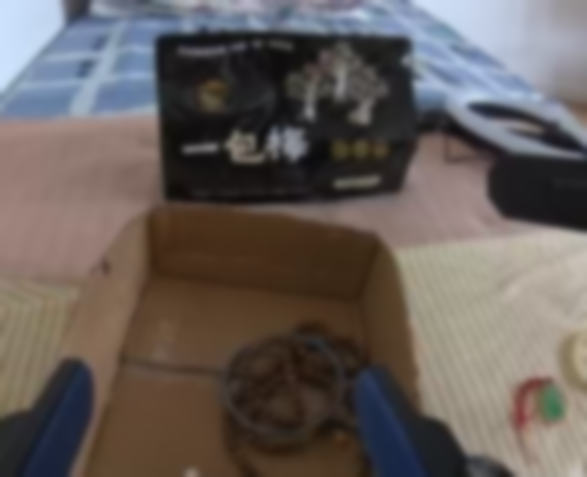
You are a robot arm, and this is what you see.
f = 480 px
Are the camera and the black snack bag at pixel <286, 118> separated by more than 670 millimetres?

no

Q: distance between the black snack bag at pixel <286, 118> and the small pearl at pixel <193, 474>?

about 302 millimetres

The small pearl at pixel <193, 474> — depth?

about 228 millimetres

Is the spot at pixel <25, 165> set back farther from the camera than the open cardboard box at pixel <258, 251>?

yes

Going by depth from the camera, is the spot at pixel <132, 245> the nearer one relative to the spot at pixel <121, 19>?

yes

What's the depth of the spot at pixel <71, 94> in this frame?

about 636 millimetres

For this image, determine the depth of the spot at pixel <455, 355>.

about 323 millimetres

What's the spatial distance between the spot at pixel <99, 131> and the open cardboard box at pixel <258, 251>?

about 297 millimetres

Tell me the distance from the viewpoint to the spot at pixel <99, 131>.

about 512 millimetres

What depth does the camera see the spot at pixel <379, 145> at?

about 441 millimetres

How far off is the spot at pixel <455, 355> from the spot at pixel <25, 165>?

about 442 millimetres

